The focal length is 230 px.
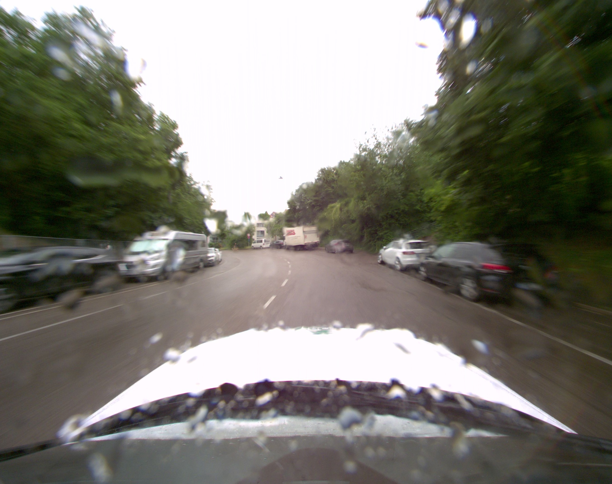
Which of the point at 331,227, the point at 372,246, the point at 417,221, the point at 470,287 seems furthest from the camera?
the point at 331,227

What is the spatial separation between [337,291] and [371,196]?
16.2 metres

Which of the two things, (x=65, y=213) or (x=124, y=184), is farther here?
(x=124, y=184)

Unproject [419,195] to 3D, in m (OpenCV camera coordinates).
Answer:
(9.67, -3.94, 20.26)

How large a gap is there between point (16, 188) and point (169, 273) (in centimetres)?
735

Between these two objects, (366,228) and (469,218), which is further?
(366,228)

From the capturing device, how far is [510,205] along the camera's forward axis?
1446cm

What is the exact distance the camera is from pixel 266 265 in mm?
15492

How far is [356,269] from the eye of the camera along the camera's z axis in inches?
443

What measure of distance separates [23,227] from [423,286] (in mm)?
17991

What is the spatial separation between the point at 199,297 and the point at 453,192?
12896mm

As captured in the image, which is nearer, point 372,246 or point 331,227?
point 372,246

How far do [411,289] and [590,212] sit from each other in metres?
10.1

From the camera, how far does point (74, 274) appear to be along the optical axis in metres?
6.96

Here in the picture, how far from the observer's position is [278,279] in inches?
362

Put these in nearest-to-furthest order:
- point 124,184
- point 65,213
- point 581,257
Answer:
point 581,257, point 65,213, point 124,184

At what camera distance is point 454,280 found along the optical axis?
6.31 m

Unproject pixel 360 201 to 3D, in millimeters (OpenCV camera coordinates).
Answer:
(5097, -3894, 23046)

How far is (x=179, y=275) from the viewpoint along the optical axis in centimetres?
1233

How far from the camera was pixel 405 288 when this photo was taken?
687 centimetres

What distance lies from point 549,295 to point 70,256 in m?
12.9

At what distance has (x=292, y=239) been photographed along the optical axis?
114 ft

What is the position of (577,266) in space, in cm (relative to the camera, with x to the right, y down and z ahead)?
(801, 78, 686)
